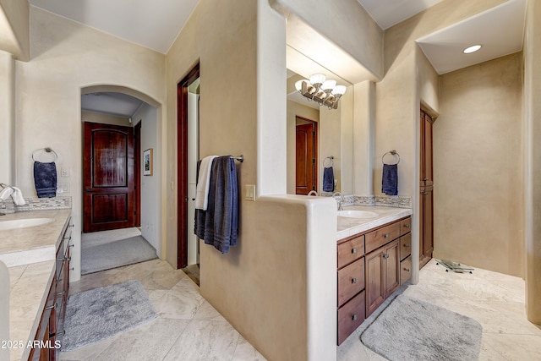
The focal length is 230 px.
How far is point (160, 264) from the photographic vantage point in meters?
3.01

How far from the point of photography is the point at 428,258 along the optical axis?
307cm

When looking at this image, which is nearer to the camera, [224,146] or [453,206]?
[224,146]

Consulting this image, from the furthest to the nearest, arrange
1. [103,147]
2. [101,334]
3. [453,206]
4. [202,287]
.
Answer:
[103,147] > [453,206] > [202,287] > [101,334]

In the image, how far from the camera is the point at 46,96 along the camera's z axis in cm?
233

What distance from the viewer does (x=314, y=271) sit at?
48.0 inches

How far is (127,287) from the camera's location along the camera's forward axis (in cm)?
235

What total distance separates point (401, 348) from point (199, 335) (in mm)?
1408

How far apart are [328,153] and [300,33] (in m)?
1.27

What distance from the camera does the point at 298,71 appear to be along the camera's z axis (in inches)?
93.4

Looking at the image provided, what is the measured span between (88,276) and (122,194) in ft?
9.62

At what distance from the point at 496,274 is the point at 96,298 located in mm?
4400

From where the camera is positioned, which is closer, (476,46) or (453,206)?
(476,46)

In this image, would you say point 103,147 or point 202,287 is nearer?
point 202,287

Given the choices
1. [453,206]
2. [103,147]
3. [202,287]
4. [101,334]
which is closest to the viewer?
[101,334]

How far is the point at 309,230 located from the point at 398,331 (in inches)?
49.2

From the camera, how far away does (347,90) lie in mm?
2795

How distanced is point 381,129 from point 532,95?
117 cm

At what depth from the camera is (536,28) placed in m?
1.78

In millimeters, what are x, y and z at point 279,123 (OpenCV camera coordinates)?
(62, -400, 1582)

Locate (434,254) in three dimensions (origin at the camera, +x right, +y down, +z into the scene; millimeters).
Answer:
(2338, 1051, 3252)

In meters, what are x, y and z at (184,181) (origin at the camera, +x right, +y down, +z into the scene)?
(-1.05, 0.01, 2.79)

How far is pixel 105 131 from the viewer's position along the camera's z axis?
491cm
